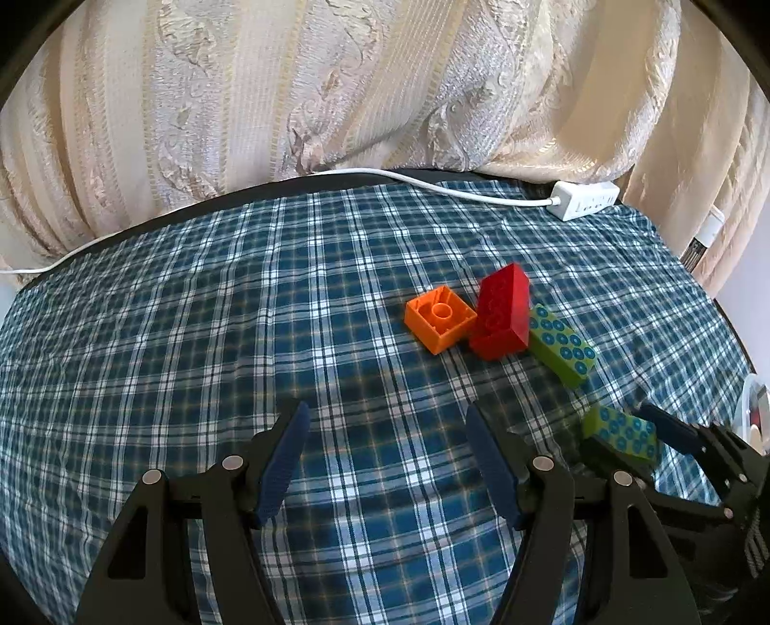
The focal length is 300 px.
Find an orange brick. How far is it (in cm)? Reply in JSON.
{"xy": [441, 324], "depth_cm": 17.4}
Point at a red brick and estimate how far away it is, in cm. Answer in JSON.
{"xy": [503, 313], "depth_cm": 16.4}
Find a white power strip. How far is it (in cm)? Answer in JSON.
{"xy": [584, 199], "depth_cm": 29.2}
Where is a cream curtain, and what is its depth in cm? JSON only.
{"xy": [336, 86], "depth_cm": 23.4}
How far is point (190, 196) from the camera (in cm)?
29.8
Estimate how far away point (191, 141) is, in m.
0.236
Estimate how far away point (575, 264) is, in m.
0.249
